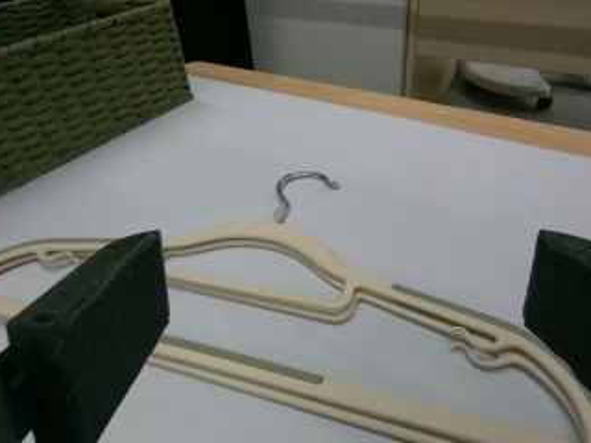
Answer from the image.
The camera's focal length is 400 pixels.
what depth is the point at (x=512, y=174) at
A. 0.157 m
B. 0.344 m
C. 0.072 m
B
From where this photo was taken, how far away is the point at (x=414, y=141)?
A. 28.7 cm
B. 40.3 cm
B
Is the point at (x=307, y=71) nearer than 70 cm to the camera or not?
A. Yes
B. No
B
